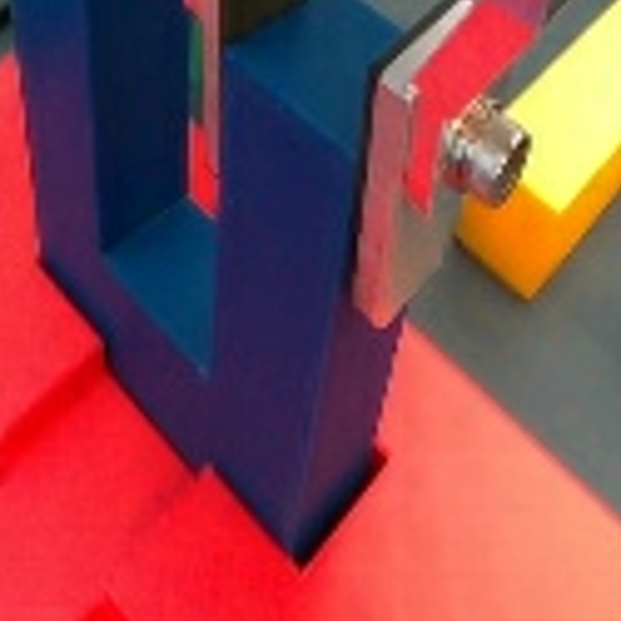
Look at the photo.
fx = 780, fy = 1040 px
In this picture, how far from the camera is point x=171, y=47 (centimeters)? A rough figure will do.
19 cm
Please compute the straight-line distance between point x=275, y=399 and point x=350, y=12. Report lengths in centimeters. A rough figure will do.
6 cm
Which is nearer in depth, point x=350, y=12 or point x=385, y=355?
Point x=350, y=12
